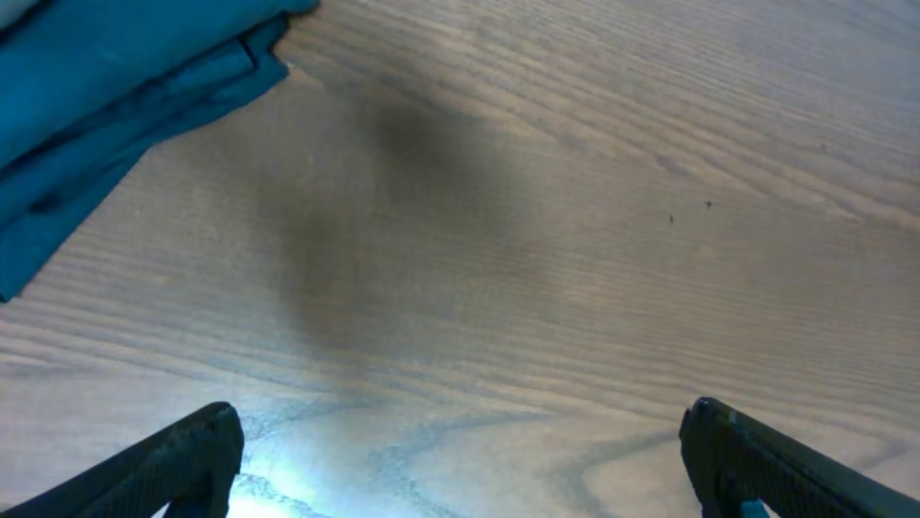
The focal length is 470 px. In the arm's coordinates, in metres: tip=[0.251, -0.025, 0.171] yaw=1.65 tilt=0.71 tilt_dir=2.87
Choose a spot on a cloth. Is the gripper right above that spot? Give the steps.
Cloth: pixel (125, 71)
Where the gripper would land: (369, 380)
Gap right in the image ≈ -0.121 m
Gap up in the image ≈ 0.139 m
Image right, in the arm's axes = (cos(yaw), sin(yaw)) = (cos(1.65), sin(1.65)) = (-0.079, 0.997)
Image up, in the arm's axes = (-sin(yaw), cos(yaw)) = (-0.997, -0.079)
Move = gap right × image right + gap up × image up = -0.121 × (-0.079, 0.997) + 0.139 × (-0.997, -0.079) = (-0.129, -0.132) m
Target = tip + move = (0.251, -0.025) + (-0.129, -0.132) = (0.122, -0.157) m
Length of the move = √((-0.129)² + (-0.132)²) = 0.185 m
Lined up (within 0.02 m)? 0.185 ≥ 0.02, so no
